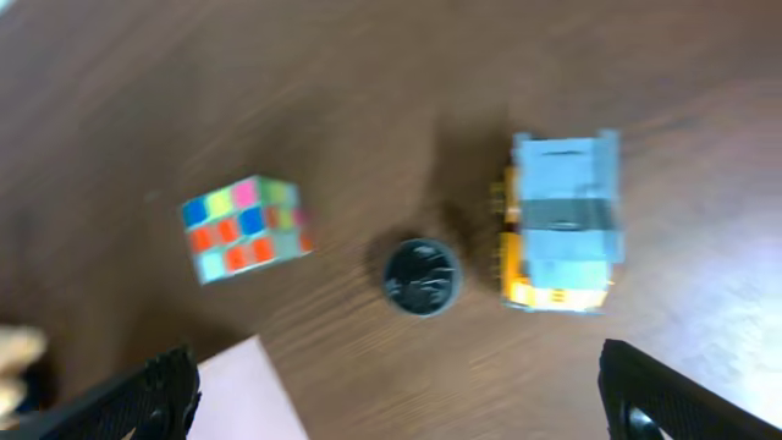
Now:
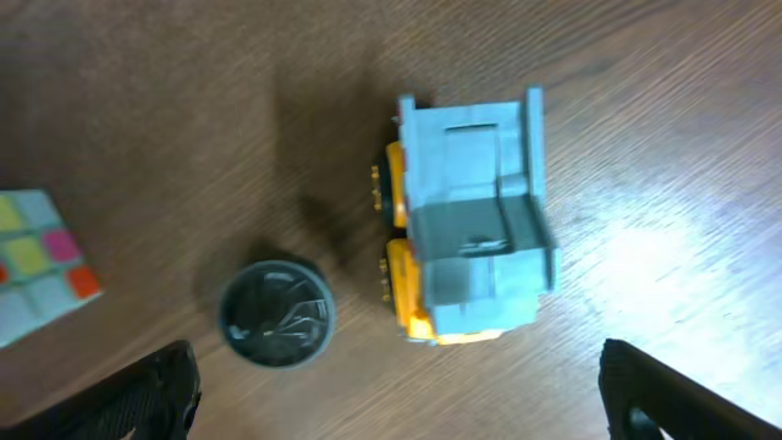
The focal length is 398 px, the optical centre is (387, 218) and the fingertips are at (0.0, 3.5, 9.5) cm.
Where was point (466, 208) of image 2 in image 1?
[556, 203]
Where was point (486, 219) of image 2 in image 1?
[569, 210]
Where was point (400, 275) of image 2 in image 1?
[506, 254]
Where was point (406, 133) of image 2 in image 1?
[517, 154]
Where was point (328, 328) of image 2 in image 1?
[453, 289]
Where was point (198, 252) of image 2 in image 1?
[371, 233]
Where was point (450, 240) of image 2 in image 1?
[542, 219]
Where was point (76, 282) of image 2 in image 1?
[302, 241]
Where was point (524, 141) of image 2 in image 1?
[601, 163]
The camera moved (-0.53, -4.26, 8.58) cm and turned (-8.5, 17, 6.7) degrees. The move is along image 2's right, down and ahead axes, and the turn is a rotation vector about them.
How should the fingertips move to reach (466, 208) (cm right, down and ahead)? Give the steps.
In image 1: (556, 203)
Lens distortion: small
With the camera's turn undone = (556, 203) rotated by (8.5, -17, -6.7) degrees = (425, 134)
Parallax in y = 134 - 208 = -74 px
Pixels from centre = 134 - 218 = -84 px
Depth = (focal length · move down - pixels from centre · move ahead) / parallax = (398 · (-4.26) - (-84) · 8.58) / (-74) = (-1695.48 - (-720.72)) / (-74) = -974.76 / (-74) = 13.2 cm
Right of the camera = (x - centre x) · depth / focal length = (466 - 387) · 13.2 / 398 = 2.6 cm
Down from the camera = (y - centre y) · depth / focal length = (208 - 218) · 13.2 / 398 = -0.3 cm
From the fingertips = (right, down, depth) - fingertips = (2.6, -0.3, 13.2) - (0.0, 3.5, 9.5) = (2.6, -3.8, 3.7) cm
Between the fingers? no
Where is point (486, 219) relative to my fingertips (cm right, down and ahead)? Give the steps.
In image 1: (569, 210)
Lens distortion: small
With the camera's turn undone = (569, 210) rotated by (8.5, -17, -6.7) degrees = (436, 140)
Parallax in y = 140 - 219 = -79 px
Pixels from centre = 140 - 218 = -78 px
Depth = (focal length · move down - pixels from centre · move ahead) / parallax = (398 · (-4.26) - (-78) · 8.58) / (-79) = (-1695.48 - (-669.24)) / (-79) = -1026.24 / (-79) = 13.0 cm
Right of the camera = (x - centre x) · depth / focal length = (486 - 387) · 13.0 / 398 = 3.2 cm
Down from the camera = (y - centre y) · depth / focal length = (219 - 218) · 13.0 / 398 = 0.0 cm
From the fingertips = (right, down, depth) - fingertips = (3.2, 0.0, 13.0) - (0.0, 3.5, 9.5) = (3.2, -3.5, 3.5) cm
Between the fingers? no
